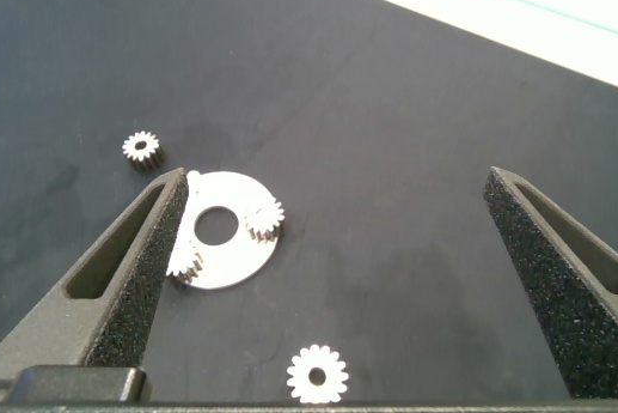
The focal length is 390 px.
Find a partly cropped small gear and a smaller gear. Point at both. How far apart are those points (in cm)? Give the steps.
Partly cropped small gear: at (317, 378), depth ≈ 34.3 cm
Smaller gear: at (264, 219), depth ≈ 40.6 cm
Offset across the image ≈ 14.7 cm
Depth offset = 40.6 - 34.3 = 6.3 cm
Total distance = √(offset across the image² + depth offset²) = √(14.7² + 6.3²) = 16.0 cm
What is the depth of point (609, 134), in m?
0.499
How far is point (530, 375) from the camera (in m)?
0.354
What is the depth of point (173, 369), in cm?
35.7
